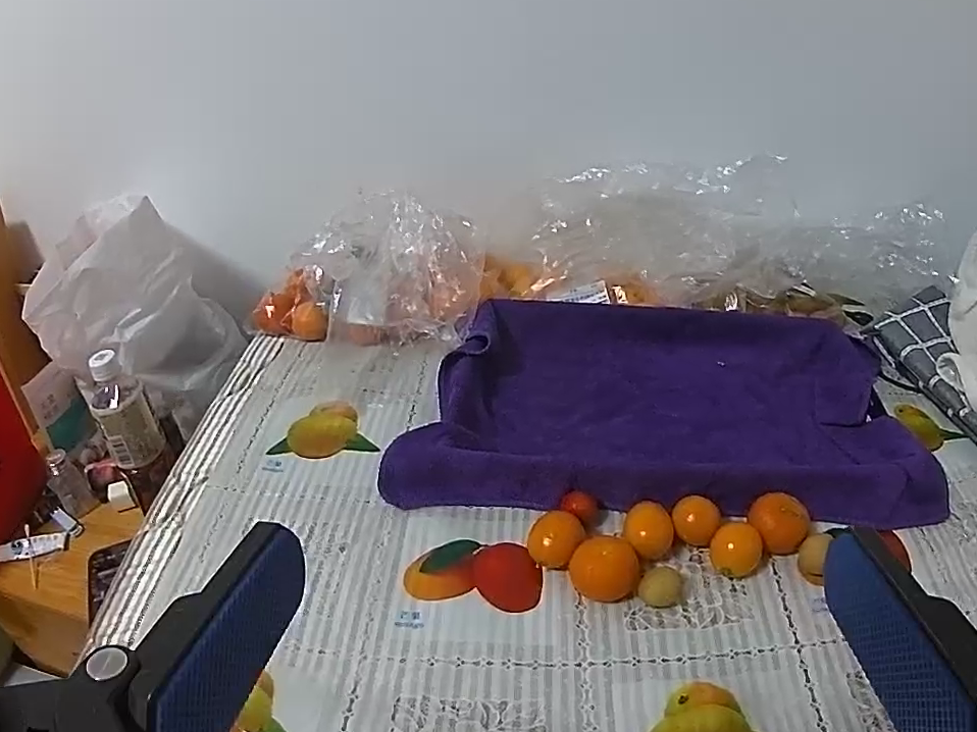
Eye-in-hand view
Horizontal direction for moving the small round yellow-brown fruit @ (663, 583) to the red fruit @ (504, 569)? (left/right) left
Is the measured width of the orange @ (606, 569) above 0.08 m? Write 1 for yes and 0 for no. 0
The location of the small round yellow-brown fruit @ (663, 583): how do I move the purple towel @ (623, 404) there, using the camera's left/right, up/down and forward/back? right: 0.009 m, down: 0.089 m, back: 0.158 m
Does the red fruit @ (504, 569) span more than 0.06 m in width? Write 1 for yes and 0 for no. 0
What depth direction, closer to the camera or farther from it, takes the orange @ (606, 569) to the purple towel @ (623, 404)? farther
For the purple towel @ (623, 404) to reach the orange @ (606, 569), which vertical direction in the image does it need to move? down
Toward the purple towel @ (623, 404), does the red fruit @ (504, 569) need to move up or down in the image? up
